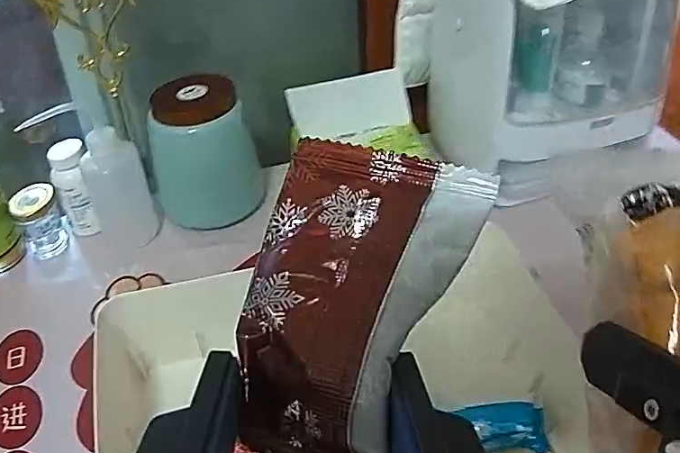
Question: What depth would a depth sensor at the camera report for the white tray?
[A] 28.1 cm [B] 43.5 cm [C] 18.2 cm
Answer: B

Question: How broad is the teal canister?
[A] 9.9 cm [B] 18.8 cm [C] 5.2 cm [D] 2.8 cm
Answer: A

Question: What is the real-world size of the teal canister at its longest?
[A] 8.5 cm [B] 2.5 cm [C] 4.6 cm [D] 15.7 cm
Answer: D

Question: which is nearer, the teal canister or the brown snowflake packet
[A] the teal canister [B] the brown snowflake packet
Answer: B

